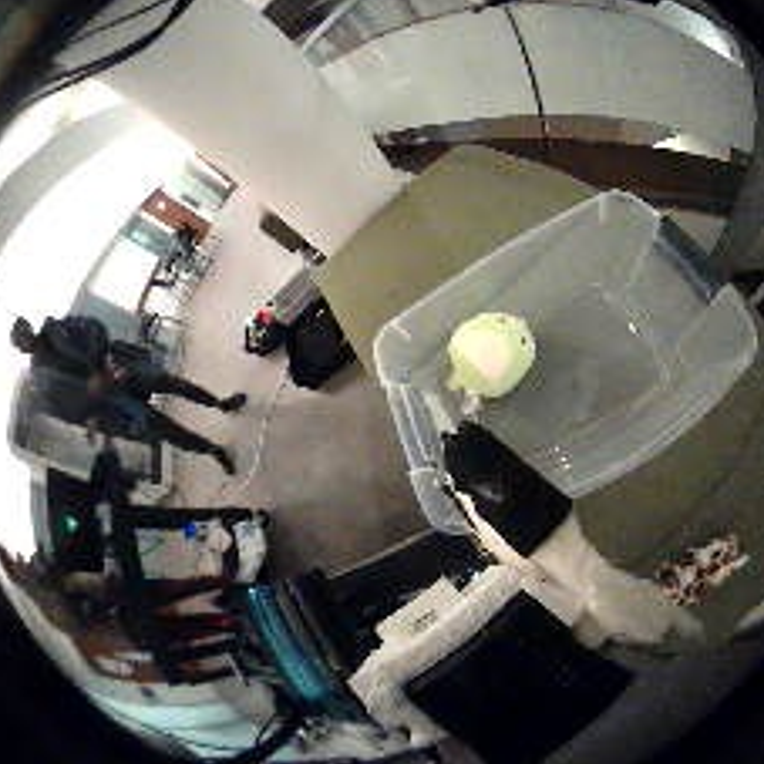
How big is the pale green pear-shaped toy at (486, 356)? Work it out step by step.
Actual span ≈ 13.5 cm
Endpoints: (449, 356), (533, 356)
Span in the image = 533 - 449 = 84 px
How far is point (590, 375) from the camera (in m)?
0.379
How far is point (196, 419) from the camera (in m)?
2.258
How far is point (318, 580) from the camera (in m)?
0.242
